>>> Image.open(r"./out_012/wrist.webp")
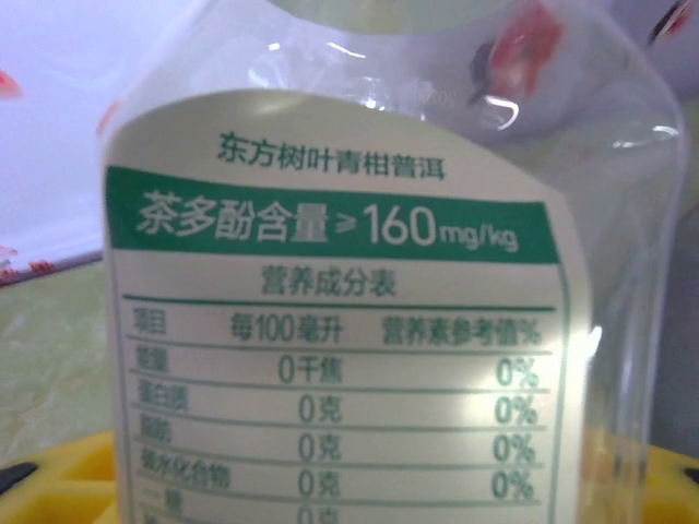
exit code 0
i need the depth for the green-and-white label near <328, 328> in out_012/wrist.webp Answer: 5.6 cm
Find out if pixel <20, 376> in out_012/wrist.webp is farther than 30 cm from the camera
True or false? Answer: true
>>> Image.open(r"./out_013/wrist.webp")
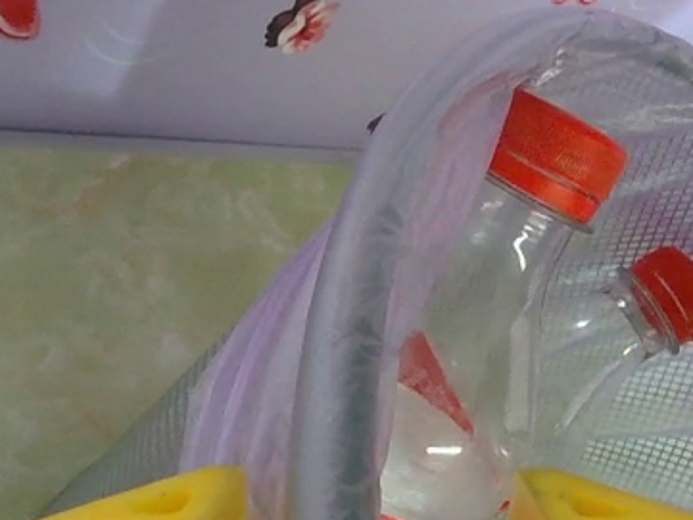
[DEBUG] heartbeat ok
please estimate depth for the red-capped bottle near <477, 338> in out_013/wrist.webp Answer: 16.3 cm
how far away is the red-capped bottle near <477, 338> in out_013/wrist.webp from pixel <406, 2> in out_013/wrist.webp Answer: 29.8 cm
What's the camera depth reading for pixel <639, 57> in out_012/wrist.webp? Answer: 42.0 cm
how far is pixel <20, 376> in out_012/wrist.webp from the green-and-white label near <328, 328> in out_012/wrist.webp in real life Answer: 43.8 cm
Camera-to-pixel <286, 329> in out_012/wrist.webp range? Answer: 5.5 cm
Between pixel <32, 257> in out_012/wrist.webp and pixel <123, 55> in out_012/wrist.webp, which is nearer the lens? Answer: pixel <123, 55> in out_012/wrist.webp
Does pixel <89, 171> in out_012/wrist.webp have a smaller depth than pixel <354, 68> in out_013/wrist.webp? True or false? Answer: true
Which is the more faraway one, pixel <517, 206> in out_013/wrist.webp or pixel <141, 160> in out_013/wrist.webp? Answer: pixel <141, 160> in out_013/wrist.webp
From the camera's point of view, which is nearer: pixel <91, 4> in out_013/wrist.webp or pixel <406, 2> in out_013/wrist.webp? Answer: pixel <91, 4> in out_013/wrist.webp
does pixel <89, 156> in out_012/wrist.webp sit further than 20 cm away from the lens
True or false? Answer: true
